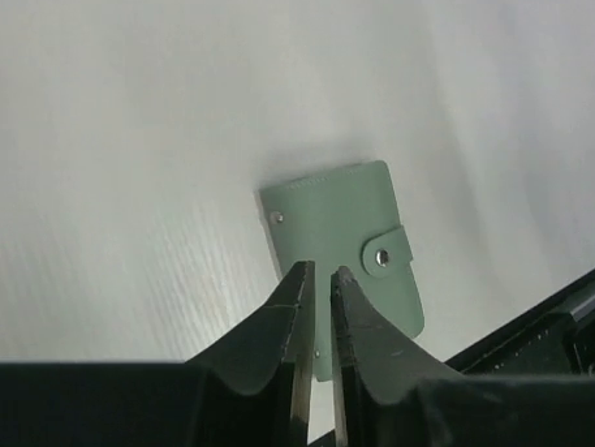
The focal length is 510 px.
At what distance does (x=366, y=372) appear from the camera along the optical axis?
7.4 cm

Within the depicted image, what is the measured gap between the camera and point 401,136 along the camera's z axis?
327mm

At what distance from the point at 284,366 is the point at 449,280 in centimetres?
27.0

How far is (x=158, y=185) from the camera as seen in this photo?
238 millimetres

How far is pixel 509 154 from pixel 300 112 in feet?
0.630

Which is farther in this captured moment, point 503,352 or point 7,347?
point 503,352

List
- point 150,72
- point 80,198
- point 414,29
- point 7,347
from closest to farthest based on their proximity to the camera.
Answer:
point 7,347
point 80,198
point 150,72
point 414,29

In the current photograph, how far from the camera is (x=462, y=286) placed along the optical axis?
33.9 cm

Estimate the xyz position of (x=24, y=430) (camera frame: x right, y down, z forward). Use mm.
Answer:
(-17, 13, 33)

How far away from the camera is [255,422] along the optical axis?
0.056m

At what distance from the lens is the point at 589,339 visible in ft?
1.298

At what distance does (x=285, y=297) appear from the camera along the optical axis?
0.114 meters

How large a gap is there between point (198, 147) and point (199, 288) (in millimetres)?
68

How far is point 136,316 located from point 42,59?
0.385 ft

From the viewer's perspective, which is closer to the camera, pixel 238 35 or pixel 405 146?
pixel 238 35

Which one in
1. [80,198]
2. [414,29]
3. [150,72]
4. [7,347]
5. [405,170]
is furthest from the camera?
[414,29]

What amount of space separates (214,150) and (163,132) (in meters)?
0.026

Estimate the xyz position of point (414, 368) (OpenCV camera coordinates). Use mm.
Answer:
(18, 22, 76)

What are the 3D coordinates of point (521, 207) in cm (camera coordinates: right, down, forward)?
(17.4, -1.2, 38.6)

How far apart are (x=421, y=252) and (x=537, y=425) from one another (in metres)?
0.298

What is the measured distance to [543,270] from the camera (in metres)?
0.392

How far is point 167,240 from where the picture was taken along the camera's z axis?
237 mm

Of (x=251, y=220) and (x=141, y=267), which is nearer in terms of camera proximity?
(x=141, y=267)
